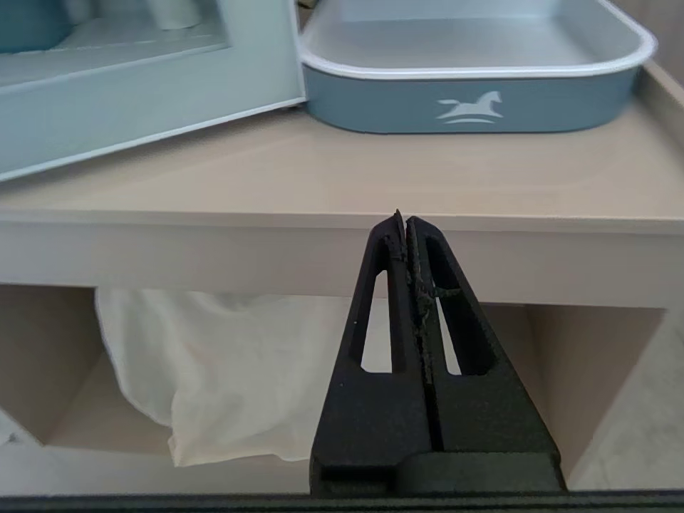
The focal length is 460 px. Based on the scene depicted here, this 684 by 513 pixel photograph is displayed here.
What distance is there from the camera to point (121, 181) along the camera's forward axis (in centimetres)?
40.5

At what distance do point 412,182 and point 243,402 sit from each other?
46.9 centimetres

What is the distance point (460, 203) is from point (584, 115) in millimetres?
163

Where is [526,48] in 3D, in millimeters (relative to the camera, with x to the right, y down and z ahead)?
(227, -255, 553)

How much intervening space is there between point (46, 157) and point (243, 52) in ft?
0.612

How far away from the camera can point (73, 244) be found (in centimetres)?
41.2

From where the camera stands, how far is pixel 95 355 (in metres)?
0.875

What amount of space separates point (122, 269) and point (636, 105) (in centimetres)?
50.9

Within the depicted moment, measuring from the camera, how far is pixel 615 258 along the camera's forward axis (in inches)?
13.81

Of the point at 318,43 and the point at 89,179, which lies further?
the point at 318,43

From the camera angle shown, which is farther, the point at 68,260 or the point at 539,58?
the point at 539,58

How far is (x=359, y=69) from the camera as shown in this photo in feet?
1.330

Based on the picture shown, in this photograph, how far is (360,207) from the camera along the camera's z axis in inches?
13.86

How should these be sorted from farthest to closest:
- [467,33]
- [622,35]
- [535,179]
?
[467,33] > [622,35] > [535,179]

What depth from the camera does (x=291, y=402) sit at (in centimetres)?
67.3

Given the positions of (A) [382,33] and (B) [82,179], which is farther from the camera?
(A) [382,33]

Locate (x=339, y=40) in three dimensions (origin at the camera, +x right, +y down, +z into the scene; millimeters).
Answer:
(-3, -276, 591)

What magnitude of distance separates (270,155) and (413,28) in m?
0.352

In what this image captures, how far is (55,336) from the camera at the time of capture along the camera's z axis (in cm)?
78.5

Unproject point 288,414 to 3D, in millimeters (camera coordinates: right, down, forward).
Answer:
(-77, 231, 682)

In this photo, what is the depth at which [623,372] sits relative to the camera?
47.3 centimetres

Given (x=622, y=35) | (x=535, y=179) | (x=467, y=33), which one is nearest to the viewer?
(x=535, y=179)

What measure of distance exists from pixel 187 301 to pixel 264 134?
0.897ft
